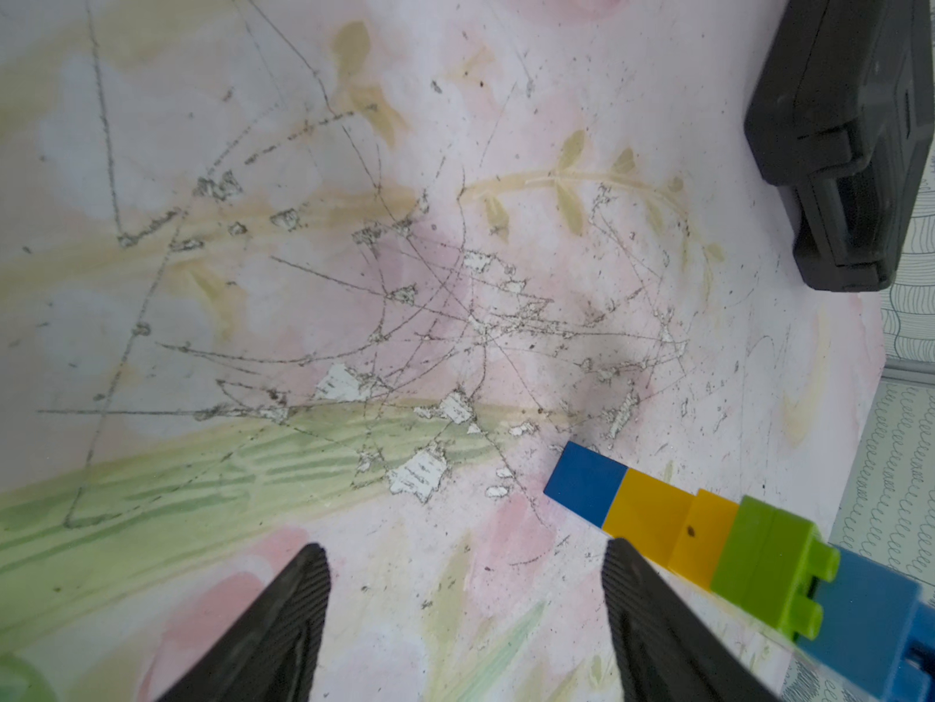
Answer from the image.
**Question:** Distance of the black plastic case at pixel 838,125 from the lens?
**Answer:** Approx. 0.261 m

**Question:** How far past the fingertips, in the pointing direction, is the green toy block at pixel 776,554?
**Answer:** Approx. 0.017 m

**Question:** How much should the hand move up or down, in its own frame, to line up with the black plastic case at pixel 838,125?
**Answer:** Up by 0.090 m

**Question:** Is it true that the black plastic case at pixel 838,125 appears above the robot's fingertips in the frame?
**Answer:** Yes

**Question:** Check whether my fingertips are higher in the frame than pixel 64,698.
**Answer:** Yes

